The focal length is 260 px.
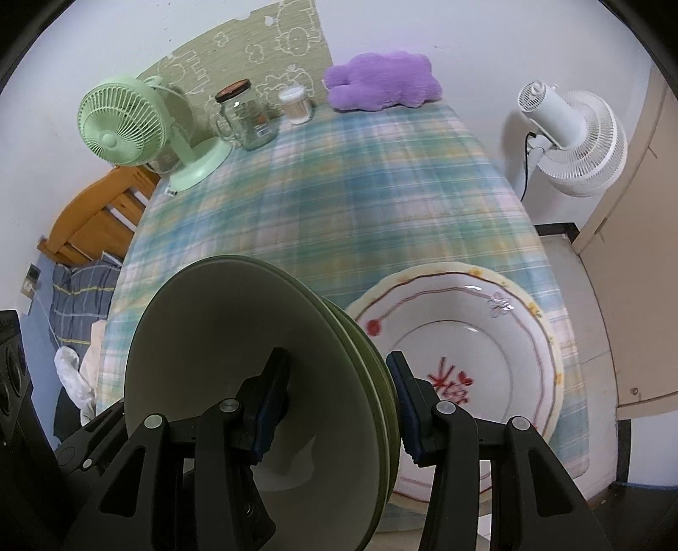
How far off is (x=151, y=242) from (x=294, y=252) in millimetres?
329

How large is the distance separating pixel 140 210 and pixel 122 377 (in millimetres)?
624

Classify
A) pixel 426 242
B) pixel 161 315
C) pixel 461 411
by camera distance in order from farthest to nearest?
pixel 426 242, pixel 161 315, pixel 461 411

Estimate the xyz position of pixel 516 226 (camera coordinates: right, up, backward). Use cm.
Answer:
(21.7, 7.7, -25.5)

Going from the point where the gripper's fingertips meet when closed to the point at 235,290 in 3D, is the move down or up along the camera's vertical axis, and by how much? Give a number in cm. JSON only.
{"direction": "up", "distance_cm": 3.6}

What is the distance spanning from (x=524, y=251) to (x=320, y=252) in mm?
241

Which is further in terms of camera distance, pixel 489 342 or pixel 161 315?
pixel 489 342

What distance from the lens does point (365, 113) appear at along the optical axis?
1.392 ft

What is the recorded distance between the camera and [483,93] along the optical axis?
0.429m

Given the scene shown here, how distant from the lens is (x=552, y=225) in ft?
2.887

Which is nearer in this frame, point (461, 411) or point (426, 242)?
point (461, 411)

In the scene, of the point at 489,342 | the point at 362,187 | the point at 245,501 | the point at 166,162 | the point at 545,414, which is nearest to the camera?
the point at 245,501

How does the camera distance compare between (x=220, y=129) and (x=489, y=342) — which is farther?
(x=220, y=129)

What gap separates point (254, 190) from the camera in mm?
385

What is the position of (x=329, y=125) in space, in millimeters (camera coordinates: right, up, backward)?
(-14, 312, -426)

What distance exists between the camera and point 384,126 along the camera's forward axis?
390mm

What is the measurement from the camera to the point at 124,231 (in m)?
0.728

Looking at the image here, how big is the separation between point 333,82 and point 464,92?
0.319 meters

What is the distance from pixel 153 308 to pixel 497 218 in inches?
13.34

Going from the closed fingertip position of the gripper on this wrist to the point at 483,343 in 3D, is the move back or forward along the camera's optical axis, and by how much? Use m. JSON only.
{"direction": "forward", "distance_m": 0.061}

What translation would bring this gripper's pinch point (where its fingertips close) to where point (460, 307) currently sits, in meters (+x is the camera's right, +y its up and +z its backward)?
(0.100, 0.022, -0.069)

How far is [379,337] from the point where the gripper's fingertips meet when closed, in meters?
0.077

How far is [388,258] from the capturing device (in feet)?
0.906

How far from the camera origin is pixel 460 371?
0.618 feet

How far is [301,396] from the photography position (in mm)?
113

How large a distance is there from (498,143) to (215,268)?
806 mm

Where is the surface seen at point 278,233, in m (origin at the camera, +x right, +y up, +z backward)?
(-0.076, 0.073, -0.328)
